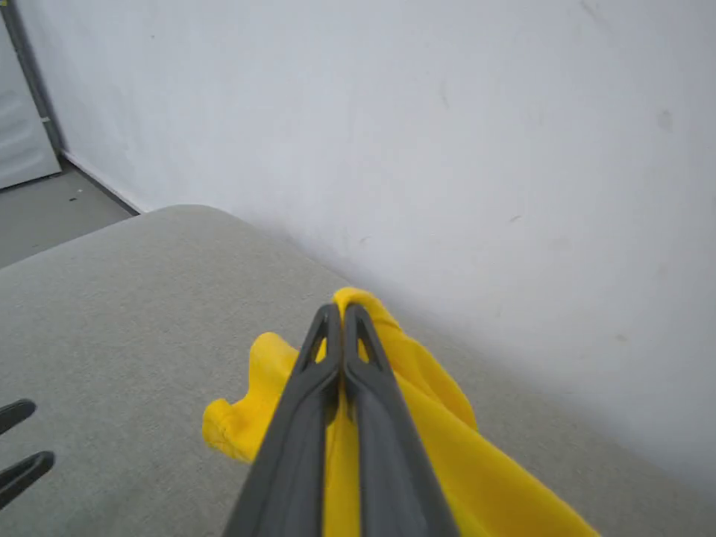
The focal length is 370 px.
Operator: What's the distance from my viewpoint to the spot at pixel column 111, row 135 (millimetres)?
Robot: Its depth is about 1096 millimetres.
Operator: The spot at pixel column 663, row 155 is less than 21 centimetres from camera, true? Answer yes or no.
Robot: No
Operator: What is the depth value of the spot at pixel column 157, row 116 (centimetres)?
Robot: That's 84.0 centimetres.
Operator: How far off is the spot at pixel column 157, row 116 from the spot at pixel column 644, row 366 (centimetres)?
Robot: Around 100.9 centimetres.
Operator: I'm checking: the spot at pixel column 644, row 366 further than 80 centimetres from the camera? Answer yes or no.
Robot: No
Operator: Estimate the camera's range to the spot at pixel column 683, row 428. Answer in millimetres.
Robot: 398 millimetres or so.
